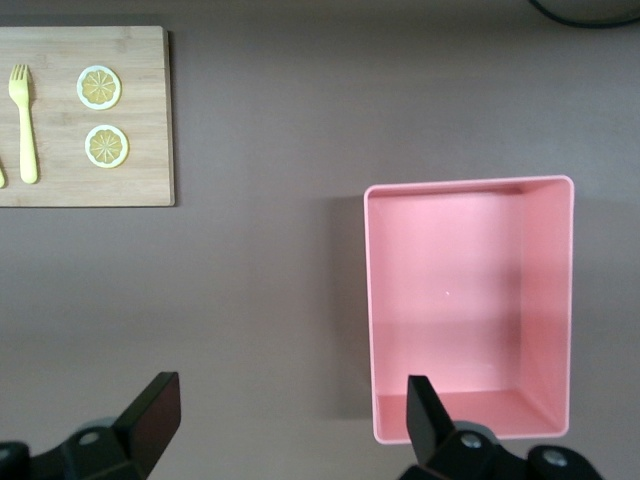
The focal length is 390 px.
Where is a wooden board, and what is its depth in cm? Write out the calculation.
Location: (56, 54)
Opposite edges: (87, 27), (87, 205)
Apparent span = 205 − 27 = 178 px
Physical span ≈ 24.1 cm
Distance = focal length × physical span ÷ apparent span = 390 × 24.1 ÷ 178 = 52.8 cm
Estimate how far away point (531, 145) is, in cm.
53.1
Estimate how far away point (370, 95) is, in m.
0.531
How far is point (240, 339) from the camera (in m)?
0.574
